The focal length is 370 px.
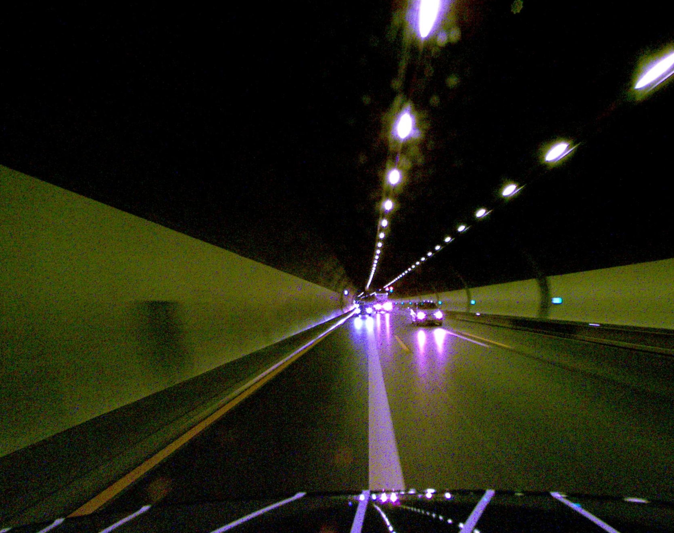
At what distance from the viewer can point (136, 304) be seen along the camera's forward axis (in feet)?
21.5

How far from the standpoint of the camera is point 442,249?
127 feet

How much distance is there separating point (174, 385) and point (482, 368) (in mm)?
6865

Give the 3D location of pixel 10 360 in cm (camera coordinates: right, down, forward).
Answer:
(-356, 106, 427)

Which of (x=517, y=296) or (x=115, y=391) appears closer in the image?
(x=115, y=391)

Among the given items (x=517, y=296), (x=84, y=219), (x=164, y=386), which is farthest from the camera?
(x=517, y=296)

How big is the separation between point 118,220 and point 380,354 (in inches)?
328

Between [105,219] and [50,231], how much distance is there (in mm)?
935

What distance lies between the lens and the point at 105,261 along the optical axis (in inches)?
232

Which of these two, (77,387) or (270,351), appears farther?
(270,351)

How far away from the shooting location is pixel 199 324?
8.69 meters

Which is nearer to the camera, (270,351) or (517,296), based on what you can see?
(270,351)

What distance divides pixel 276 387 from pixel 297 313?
12.7 m

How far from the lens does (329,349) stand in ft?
43.6

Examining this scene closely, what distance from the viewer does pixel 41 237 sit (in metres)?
4.80

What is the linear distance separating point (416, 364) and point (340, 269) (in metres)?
26.3

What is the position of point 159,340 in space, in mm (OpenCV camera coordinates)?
(-3262, 1414, 7028)

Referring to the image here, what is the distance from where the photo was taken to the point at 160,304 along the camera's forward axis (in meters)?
7.29

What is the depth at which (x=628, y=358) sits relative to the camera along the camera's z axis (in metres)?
9.23

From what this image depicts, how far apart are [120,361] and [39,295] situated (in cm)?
161

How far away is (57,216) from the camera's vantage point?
5.03 meters

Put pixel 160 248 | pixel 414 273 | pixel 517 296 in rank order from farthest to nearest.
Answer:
pixel 414 273 → pixel 517 296 → pixel 160 248

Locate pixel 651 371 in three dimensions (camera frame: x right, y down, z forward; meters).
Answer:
(7.27, 2.39, 7.66)
